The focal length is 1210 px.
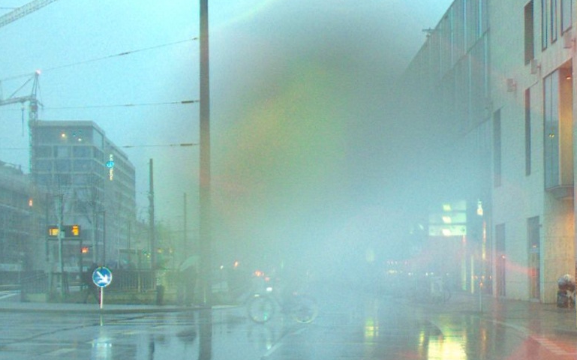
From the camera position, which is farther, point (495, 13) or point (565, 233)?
point (495, 13)

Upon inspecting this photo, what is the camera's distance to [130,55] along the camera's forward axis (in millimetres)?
46488

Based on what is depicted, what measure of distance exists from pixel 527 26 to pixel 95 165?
23.5 meters

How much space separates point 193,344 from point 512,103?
20.3m

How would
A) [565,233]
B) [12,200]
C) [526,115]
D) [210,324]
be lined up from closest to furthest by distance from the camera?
1. [12,200]
2. [210,324]
3. [565,233]
4. [526,115]

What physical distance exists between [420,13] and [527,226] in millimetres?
10660

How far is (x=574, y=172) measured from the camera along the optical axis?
4546cm

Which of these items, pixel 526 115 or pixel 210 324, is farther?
pixel 526 115

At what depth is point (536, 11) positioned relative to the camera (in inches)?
2071

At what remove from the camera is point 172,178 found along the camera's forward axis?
1565 inches

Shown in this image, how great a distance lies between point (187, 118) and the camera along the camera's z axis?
39963 millimetres

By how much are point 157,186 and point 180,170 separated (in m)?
0.93

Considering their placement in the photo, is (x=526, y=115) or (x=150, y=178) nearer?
(x=150, y=178)

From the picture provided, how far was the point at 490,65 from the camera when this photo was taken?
64.7 metres

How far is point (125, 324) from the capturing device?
130 ft

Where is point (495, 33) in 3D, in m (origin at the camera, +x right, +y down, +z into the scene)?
(10.56, -7.12, 61.90)

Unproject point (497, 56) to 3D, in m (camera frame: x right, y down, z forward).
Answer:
(10.53, -5.93, 61.23)

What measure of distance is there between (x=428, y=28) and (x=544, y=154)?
8.98 metres

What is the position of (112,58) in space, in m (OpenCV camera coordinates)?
(-6.64, -4.35, 46.83)

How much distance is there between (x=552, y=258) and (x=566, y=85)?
700cm

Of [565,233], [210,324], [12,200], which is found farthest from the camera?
[565,233]

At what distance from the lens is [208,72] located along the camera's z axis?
4633 cm

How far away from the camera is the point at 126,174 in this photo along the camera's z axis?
39.7 meters
